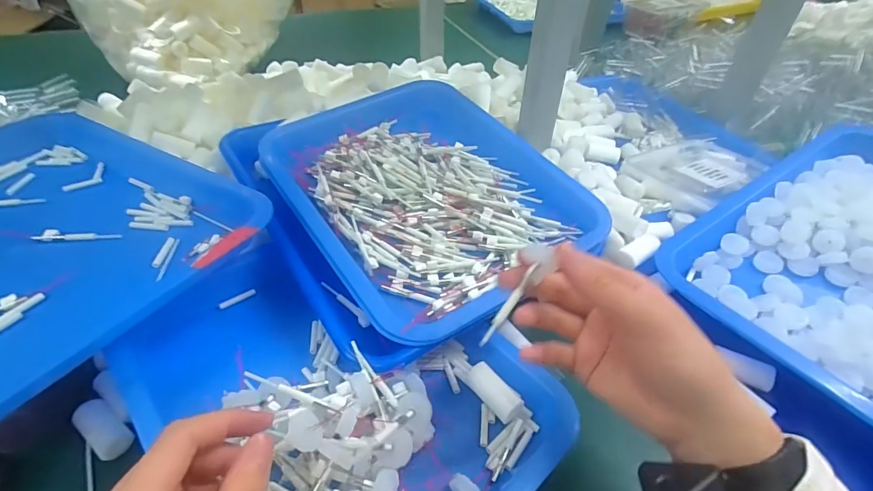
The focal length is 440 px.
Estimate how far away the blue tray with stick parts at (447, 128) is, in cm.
40.8
